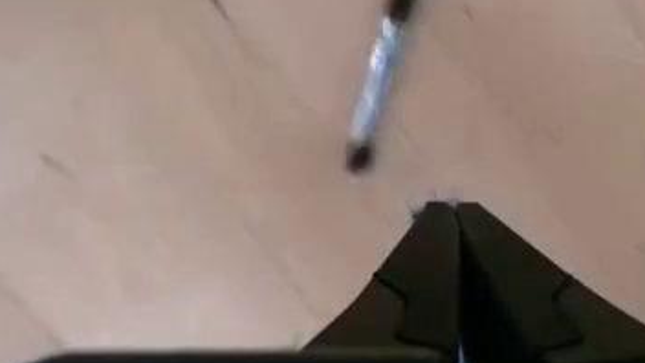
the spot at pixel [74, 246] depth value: 0.24 metres
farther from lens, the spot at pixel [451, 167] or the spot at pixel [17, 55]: The spot at pixel [17, 55]
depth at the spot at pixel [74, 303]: 0.25 metres
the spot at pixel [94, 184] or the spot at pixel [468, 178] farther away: The spot at pixel [94, 184]
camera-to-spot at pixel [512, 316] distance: 0.07 metres
